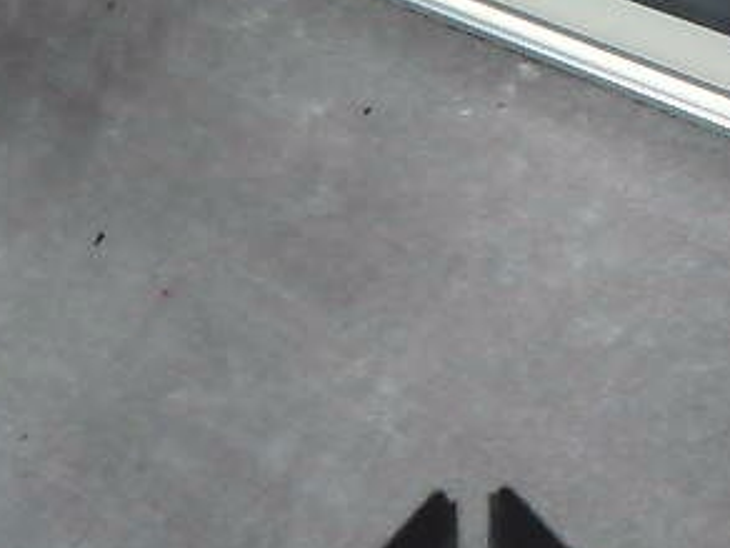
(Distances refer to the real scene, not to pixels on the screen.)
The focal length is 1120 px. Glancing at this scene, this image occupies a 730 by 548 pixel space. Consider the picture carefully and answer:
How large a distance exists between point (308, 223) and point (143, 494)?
12.0cm

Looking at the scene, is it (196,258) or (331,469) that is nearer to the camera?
(331,469)

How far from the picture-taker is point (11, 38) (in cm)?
54.3

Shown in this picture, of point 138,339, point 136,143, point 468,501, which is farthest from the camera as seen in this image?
point 136,143

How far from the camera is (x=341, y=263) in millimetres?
440

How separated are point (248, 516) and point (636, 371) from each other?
0.146 m

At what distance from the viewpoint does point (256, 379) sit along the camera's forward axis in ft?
1.411

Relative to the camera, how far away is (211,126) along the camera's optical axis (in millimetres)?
488

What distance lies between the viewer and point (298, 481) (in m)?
0.407

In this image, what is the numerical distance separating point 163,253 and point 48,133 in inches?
3.56

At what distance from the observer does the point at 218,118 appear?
48.9 cm

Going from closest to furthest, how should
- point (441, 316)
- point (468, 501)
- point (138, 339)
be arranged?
1. point (468, 501)
2. point (441, 316)
3. point (138, 339)

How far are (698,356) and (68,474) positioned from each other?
23.6cm

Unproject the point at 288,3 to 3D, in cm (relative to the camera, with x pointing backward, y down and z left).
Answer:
(-50.6, -12.1, 3.4)

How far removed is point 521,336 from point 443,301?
0.110 ft

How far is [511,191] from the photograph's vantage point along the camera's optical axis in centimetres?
43.2

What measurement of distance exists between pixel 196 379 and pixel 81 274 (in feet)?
0.245

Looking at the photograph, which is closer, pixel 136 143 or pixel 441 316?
pixel 441 316

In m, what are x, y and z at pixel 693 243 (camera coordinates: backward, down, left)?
(-0.401, -0.011, -0.120)

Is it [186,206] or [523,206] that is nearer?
[523,206]

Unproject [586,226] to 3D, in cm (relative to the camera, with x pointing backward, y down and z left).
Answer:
(-41.7, -1.8, -8.3)

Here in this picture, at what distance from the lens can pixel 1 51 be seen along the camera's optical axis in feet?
1.776

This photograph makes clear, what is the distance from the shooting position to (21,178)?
19.84 inches
